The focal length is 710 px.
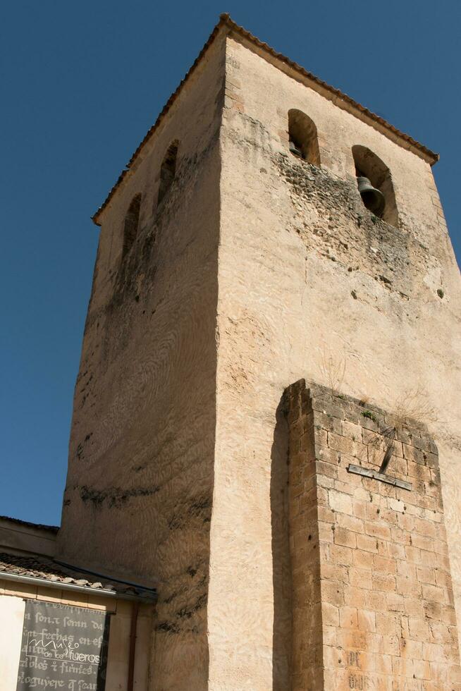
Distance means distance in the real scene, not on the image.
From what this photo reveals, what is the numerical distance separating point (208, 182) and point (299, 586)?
4.78 metres

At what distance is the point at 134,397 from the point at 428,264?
15.3 feet

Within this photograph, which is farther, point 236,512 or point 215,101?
point 215,101

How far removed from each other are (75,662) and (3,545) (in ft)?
13.0

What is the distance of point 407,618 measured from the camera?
6.24 m

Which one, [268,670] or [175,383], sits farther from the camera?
[175,383]

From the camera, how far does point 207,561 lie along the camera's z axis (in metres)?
5.89

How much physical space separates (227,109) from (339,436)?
4.63m

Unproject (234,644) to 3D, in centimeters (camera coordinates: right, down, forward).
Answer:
(3, 242, 570)

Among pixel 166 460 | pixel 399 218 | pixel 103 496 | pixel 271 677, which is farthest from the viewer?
pixel 399 218

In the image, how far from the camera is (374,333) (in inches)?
339

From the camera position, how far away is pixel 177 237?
8.90 m

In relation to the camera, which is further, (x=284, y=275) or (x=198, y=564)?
(x=284, y=275)

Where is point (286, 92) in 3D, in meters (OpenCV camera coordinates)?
(0.81, -3.65, 10.19)

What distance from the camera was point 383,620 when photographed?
609 cm

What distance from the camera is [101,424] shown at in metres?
9.34

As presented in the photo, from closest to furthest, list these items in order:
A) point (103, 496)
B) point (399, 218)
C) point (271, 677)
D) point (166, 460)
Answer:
point (271, 677), point (166, 460), point (103, 496), point (399, 218)

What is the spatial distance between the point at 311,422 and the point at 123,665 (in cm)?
276

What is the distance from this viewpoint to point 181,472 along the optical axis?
682 centimetres

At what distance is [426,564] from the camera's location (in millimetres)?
6672

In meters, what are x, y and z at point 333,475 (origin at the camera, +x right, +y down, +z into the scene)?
(0.94, 1.19, 6.48)

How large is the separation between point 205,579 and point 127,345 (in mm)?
4201

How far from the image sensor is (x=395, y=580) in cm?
638
